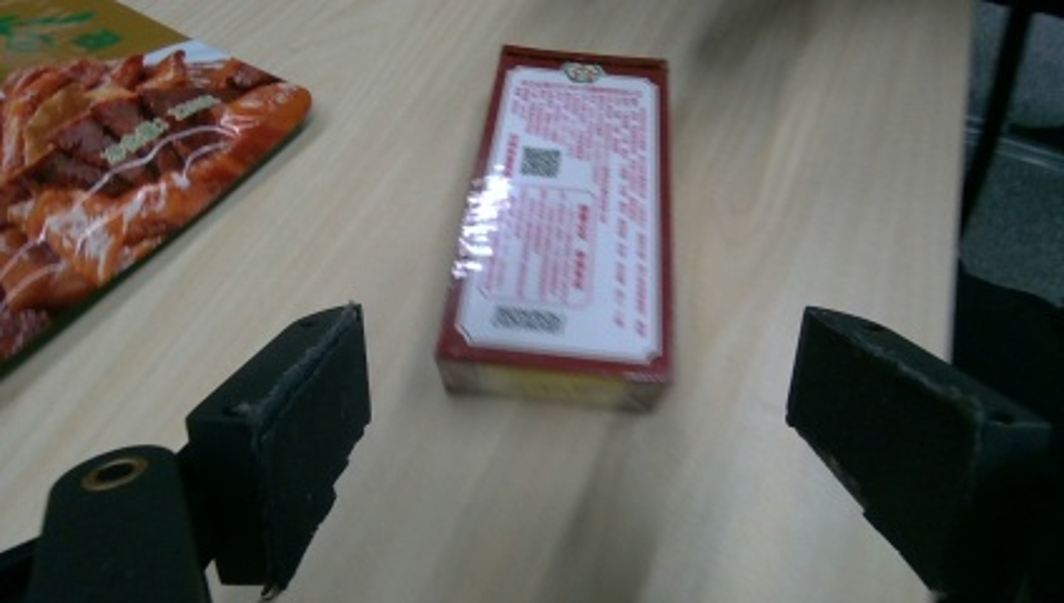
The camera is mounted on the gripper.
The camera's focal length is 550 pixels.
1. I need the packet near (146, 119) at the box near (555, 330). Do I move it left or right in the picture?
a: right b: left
a
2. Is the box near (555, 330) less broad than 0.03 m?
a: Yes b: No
b
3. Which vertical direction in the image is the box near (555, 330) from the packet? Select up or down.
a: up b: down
b
